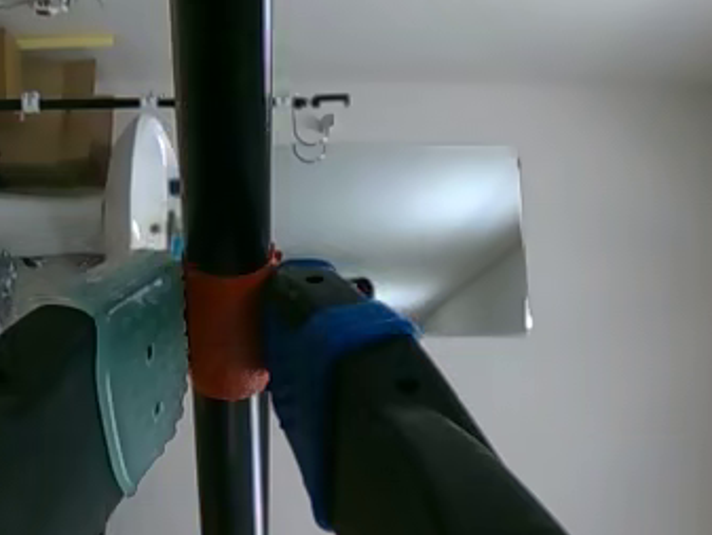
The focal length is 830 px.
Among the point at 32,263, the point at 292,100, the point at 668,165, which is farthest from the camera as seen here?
the point at 668,165

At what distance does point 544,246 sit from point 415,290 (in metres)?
0.419

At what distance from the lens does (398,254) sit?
253.6 centimetres

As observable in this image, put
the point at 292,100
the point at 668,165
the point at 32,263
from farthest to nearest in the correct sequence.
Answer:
the point at 668,165
the point at 32,263
the point at 292,100

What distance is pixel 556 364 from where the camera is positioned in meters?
2.497

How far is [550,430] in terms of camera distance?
2460 millimetres

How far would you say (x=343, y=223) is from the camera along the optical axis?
2543 mm

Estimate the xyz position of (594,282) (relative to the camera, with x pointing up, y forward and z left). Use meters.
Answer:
(-0.044, 2.550, -0.717)

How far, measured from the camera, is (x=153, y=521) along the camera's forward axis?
232.4cm

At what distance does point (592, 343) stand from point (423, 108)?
88.6cm

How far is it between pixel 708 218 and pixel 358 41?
1213mm

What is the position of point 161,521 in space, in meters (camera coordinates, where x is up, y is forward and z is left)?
(-0.723, 2.328, 0.556)

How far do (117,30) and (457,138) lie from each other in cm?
107.6

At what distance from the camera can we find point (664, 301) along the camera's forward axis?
8.362 feet

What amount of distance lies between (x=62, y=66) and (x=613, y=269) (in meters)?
1.744

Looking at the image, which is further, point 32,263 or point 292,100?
point 32,263

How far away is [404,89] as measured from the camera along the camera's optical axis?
8.673 ft

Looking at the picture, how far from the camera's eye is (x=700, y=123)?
2678 mm

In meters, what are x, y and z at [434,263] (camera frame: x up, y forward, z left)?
(0.013, 2.539, -0.233)

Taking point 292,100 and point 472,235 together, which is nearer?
point 292,100

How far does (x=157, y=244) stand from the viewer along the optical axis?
2.304m

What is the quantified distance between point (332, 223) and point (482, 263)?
47.2cm
